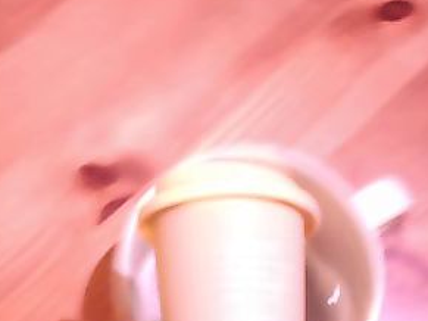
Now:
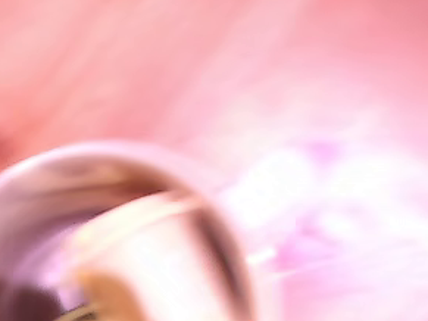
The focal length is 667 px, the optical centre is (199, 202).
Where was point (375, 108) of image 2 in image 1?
out of view
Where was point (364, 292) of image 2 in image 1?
out of view
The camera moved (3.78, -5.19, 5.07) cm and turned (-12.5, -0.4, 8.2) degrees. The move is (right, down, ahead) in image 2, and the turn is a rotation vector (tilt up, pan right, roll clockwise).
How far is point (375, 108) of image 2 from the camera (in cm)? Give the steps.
In image 1: out of view, so can't triangulate
Depth ≈ 23.1 cm
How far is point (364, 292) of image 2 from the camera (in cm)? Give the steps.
In image 1: out of view, so can't triangulate
Depth ≈ 22.4 cm
